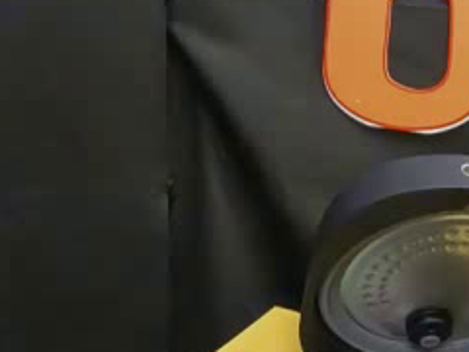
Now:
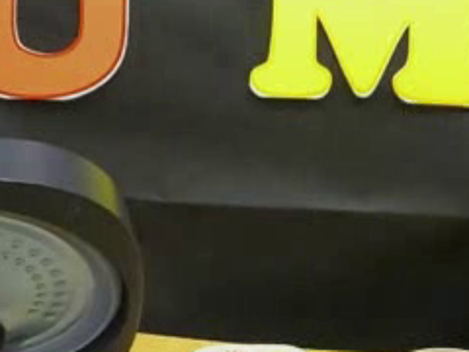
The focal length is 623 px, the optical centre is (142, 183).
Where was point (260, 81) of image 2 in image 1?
out of view
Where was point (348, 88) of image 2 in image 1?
out of view
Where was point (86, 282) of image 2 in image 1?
out of view
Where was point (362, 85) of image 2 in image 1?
out of view
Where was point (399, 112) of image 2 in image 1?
out of view
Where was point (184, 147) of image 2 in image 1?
out of view
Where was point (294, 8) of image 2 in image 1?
out of view
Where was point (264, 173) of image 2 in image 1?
out of view
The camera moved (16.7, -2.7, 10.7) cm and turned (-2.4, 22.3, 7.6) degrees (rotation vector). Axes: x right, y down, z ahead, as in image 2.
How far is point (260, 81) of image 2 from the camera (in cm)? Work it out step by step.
Match in image 1: out of view, so can't triangulate
Depth ≈ 82.0 cm
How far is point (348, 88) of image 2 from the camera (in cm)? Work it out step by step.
Match in image 1: out of view, so can't triangulate
Depth ≈ 79.4 cm
